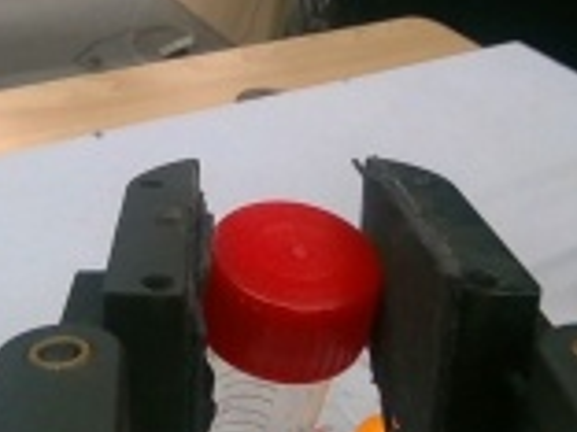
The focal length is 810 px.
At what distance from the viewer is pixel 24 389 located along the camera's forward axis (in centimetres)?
6.5

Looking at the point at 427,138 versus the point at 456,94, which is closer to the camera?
the point at 427,138

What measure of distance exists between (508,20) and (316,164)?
3.166 ft

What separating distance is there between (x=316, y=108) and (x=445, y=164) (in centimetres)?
9.3

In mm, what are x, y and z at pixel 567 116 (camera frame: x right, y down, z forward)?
(199, -72, 607)

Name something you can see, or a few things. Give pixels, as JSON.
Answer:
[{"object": "clear tube", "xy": [294, 286]}]

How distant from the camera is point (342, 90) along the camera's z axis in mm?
575

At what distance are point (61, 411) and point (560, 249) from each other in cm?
43.4

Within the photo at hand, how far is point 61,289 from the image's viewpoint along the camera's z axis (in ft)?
1.181

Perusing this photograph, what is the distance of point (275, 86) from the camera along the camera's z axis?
602mm

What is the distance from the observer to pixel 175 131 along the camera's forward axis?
48.8 cm

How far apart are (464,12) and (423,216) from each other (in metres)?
1.411

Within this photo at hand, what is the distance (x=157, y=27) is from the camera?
7.292ft

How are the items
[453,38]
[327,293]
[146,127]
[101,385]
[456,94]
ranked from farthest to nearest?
1. [453,38]
2. [456,94]
3. [146,127]
4. [327,293]
5. [101,385]

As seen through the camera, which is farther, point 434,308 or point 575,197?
point 575,197

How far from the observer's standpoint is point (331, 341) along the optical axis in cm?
9.2

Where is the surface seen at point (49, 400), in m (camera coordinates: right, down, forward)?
(-0.020, 0.015, 0.064)

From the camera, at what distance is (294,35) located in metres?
2.059
